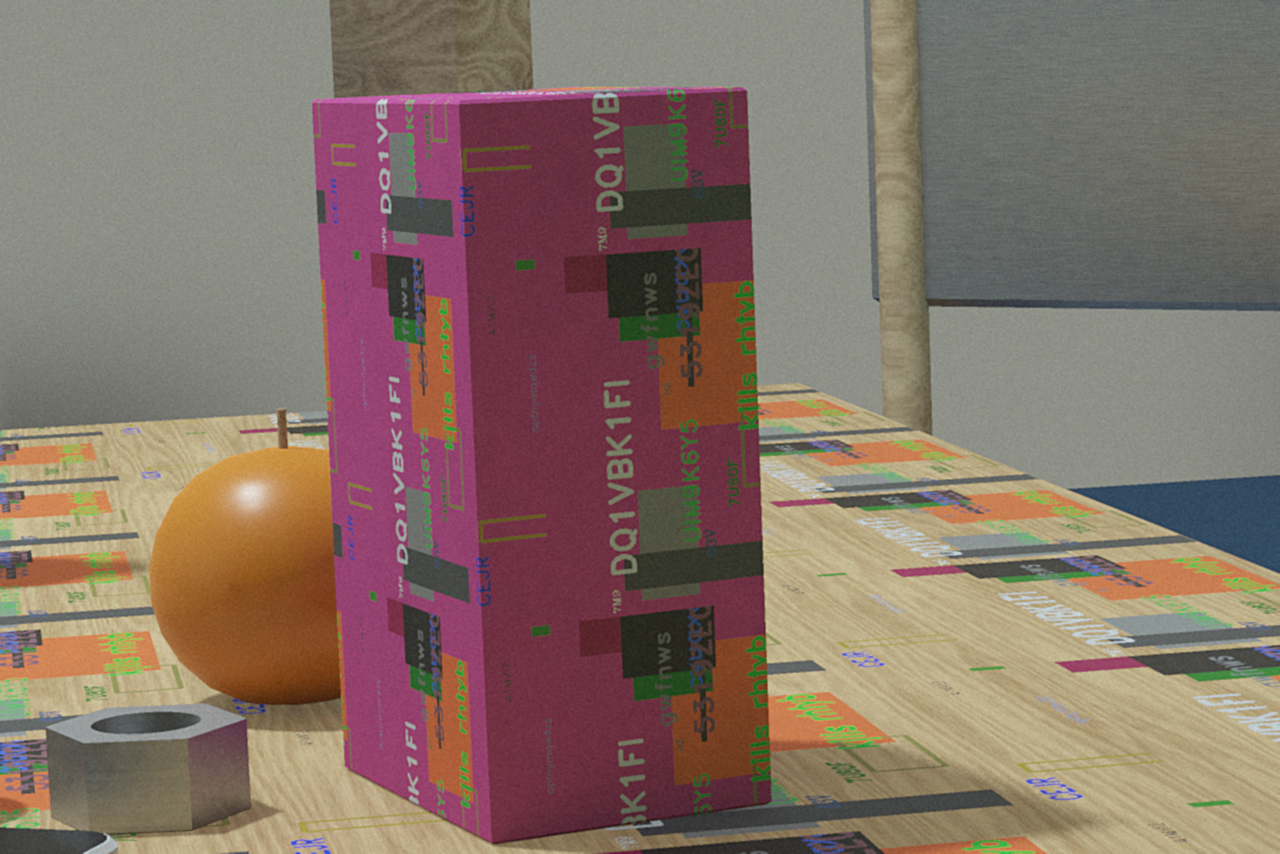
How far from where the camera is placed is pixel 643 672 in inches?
28.29

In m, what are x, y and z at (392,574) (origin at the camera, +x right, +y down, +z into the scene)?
(-0.055, 0.033, 0.747)

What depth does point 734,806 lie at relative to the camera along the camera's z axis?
731mm

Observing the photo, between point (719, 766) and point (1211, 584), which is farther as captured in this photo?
point (1211, 584)

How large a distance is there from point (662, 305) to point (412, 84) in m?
1.867

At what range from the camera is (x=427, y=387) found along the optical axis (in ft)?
2.357

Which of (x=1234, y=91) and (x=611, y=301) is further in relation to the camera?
(x=1234, y=91)

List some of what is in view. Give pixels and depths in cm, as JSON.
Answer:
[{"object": "box", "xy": [545, 453], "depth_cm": 70.4}]

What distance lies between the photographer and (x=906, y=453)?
4.330 ft

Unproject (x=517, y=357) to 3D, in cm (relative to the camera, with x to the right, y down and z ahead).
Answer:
(-2.5, -1.4, 70.0)

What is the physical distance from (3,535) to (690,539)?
0.526 metres

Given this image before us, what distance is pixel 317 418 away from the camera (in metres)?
1.522

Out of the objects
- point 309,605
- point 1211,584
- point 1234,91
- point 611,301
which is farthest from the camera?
point 1234,91

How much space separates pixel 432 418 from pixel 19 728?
0.190 m

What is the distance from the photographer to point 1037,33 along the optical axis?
1855 millimetres

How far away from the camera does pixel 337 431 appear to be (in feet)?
2.533

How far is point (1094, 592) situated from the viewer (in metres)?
0.988

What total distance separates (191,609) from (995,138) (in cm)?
110.1
